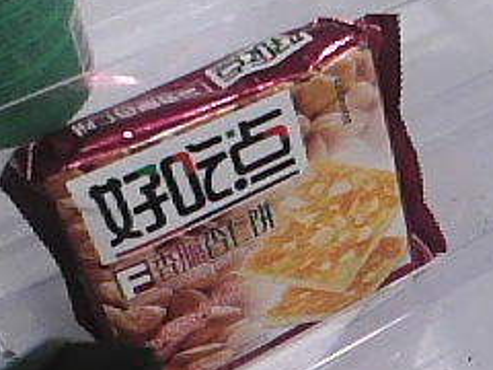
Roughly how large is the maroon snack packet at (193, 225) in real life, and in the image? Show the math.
Actual size ≈ 13.3 cm
Opposite edges: (69, 288), (401, 122)
Apparent size = √((401 − 69)² + (288 − 122)²) = 371 px
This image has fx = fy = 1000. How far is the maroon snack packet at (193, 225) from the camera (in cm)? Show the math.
Distance from the camera = focal length × actual size / apparent size = 1000 × 13.3 / 371 = 35.8 cm
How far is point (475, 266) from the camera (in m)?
0.45
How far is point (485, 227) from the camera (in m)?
0.46
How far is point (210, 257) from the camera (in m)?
0.36
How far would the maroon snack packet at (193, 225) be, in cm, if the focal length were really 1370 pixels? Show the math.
Distance from the camera = focal length × actual size / apparent size = 1370 × 13.3 / 371 = 49.1 cm
